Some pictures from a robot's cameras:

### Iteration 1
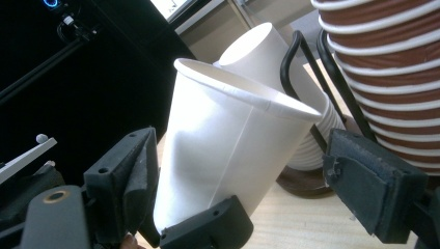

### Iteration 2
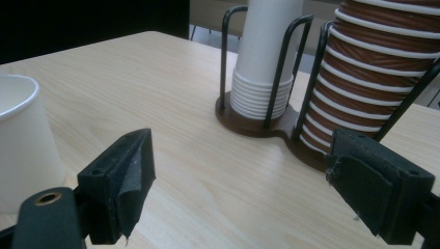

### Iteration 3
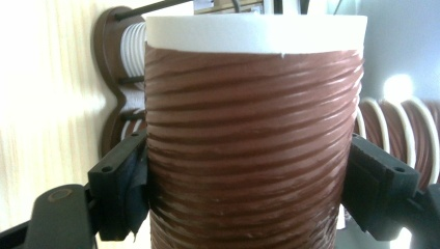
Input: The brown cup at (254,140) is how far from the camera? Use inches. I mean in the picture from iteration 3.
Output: 2.2 inches
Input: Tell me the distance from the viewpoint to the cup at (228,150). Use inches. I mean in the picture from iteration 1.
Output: 3.6 inches
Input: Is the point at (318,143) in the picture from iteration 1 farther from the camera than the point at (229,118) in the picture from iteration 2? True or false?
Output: false
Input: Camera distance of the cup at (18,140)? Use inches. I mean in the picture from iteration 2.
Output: 5.9 inches
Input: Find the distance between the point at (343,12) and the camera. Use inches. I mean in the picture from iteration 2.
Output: 7.3 inches
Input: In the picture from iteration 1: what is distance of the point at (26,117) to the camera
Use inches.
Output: 42.4 inches
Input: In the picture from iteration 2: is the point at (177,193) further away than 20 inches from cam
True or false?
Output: false
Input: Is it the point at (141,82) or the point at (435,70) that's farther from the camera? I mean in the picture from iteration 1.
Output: the point at (141,82)
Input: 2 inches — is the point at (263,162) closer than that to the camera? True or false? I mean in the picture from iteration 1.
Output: false
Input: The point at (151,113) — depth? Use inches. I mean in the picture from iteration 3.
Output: 2.6 inches
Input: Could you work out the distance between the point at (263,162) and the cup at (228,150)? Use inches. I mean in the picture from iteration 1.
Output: 0.6 inches
